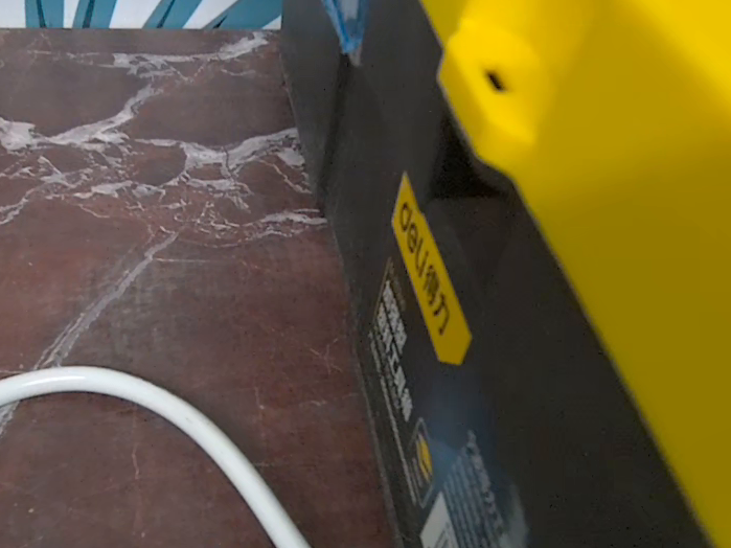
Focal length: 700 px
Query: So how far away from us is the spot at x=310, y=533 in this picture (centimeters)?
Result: About 19.7 centimeters from the camera.
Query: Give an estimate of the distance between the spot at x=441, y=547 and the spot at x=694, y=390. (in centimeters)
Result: 10.3 centimeters
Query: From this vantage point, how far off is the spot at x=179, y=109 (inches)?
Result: The depth is 13.3 inches.
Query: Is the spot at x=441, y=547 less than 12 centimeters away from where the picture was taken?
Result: no
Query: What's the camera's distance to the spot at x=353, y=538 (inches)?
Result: It's 7.8 inches away.
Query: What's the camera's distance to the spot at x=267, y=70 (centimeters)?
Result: Approximately 37.6 centimeters.
